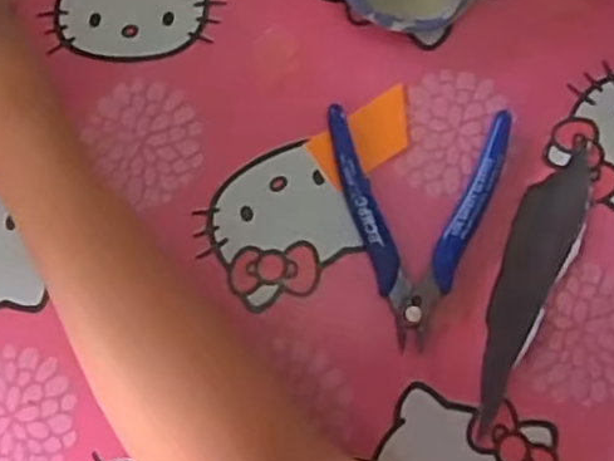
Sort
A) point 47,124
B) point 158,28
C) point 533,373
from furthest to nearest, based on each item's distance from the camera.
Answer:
point 158,28 > point 533,373 > point 47,124

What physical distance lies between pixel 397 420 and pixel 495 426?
0.149 ft

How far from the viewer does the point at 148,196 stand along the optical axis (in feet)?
1.30

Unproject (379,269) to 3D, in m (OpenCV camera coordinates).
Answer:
(0.035, 0.019, 0.384)

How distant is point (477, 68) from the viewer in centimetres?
41.3

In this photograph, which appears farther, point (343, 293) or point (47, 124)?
point (343, 293)

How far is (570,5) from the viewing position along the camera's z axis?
16.52 inches

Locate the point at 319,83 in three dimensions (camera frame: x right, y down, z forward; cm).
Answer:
(0.6, -7.5, 41.0)

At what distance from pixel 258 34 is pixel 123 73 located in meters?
0.07

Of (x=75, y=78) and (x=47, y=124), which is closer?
(x=47, y=124)

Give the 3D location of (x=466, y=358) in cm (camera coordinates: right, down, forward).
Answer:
(7.5, 6.1, 37.8)

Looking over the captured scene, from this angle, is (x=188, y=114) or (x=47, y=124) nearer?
(x=47, y=124)

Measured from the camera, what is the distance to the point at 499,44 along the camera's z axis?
16.35 inches

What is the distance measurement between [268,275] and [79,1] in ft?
0.58

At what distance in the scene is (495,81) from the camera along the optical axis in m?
0.41

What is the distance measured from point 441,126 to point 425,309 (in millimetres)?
94

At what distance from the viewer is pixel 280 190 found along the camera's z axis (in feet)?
1.31

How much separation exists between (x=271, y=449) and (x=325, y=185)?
0.482 ft

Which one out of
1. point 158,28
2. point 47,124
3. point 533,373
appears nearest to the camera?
point 47,124

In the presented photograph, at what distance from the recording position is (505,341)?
1.250 feet

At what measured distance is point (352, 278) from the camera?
0.39 m

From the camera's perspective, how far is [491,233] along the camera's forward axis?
39.3 cm

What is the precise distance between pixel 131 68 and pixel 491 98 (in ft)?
0.61
